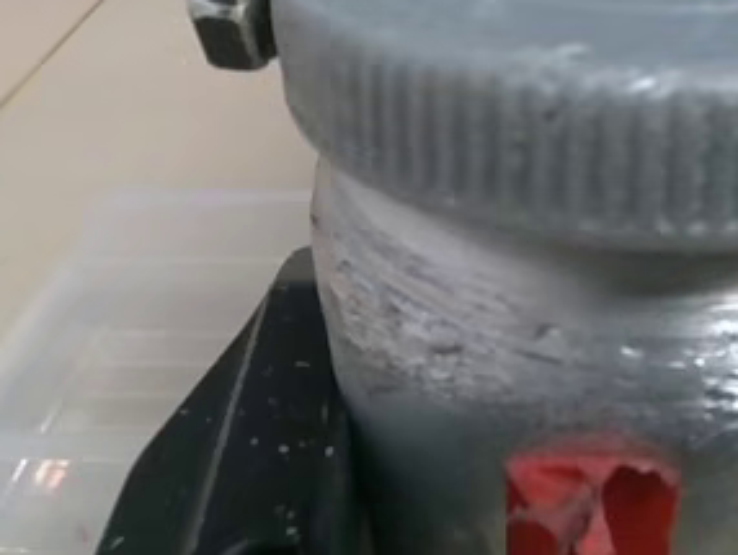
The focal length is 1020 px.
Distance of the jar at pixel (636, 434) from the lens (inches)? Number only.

2.2

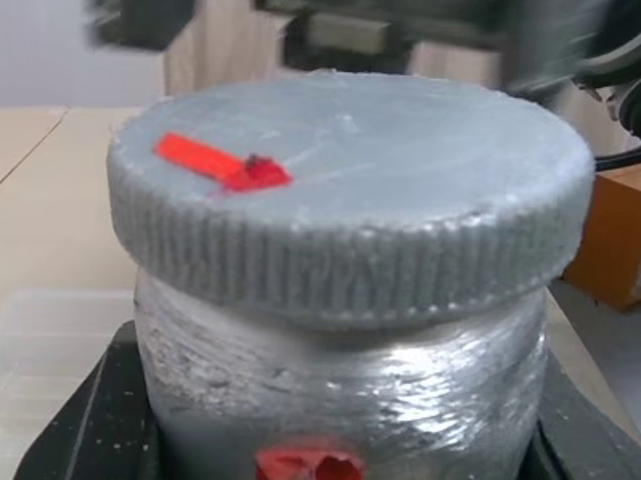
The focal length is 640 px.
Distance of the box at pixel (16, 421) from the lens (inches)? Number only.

9.9

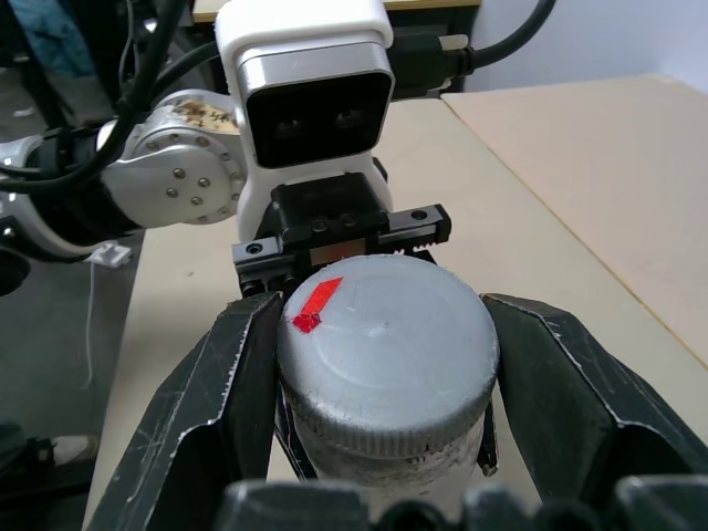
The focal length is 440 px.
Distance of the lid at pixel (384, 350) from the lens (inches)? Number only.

3.4

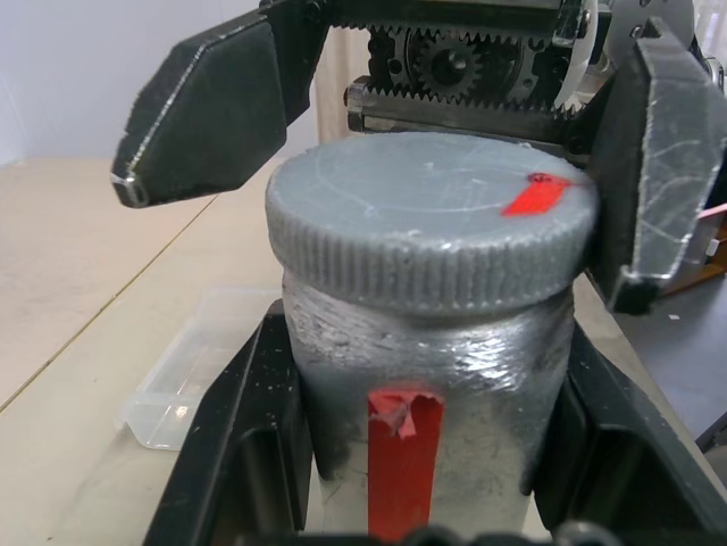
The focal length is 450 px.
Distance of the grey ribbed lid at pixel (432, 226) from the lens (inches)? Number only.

2.1

